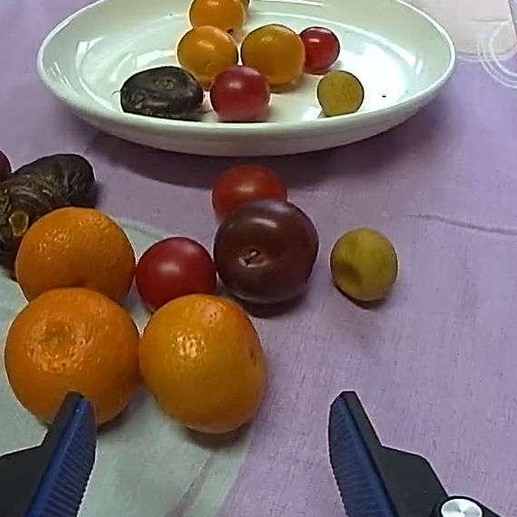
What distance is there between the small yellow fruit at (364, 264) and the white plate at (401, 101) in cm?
9.3 centimeters.
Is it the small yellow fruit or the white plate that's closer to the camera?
The small yellow fruit.
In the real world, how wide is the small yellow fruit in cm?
2.6 centimeters.
